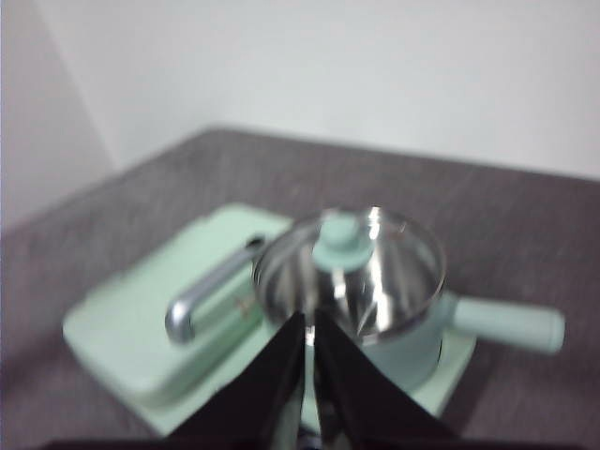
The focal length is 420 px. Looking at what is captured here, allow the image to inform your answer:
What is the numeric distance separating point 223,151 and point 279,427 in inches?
36.21

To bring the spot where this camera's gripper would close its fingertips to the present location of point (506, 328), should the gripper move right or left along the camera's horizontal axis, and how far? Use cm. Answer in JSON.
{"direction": "right", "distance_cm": 14.4}

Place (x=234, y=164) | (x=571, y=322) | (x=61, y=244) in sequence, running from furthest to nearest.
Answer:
1. (x=234, y=164)
2. (x=61, y=244)
3. (x=571, y=322)

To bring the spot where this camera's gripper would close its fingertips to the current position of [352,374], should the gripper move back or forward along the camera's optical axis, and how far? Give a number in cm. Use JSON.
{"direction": "back", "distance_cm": 3.9}

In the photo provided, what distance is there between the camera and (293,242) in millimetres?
405

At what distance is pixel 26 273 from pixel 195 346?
0.451m

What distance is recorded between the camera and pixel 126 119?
1.278 metres

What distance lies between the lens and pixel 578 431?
354 mm

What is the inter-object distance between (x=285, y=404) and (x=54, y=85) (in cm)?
121.4

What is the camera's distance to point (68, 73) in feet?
3.563

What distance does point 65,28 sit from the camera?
118.5 cm

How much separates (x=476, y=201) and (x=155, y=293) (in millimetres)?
478

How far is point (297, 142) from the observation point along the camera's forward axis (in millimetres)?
933

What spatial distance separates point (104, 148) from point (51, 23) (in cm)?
36.2

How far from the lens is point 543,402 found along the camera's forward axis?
1.245 feet

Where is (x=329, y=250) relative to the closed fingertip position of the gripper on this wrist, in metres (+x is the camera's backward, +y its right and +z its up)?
(-0.214, 0.017, 0.008)

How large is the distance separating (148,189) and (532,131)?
0.700 m

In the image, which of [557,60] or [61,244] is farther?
[61,244]

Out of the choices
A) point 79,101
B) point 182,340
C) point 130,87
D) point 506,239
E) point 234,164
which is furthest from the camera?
point 130,87

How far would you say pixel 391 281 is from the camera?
369mm

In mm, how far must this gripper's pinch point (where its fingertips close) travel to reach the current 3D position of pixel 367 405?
50

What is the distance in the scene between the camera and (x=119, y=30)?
108.4 cm

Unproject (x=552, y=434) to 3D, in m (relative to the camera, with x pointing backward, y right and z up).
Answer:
(-0.355, 0.206, -0.178)

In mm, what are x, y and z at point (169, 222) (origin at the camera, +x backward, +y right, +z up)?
(-732, -239, 2)

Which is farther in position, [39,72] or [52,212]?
[39,72]

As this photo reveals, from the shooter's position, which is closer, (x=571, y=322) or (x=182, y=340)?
(x=182, y=340)

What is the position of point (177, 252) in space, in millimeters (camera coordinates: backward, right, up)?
(-504, -155, -35)
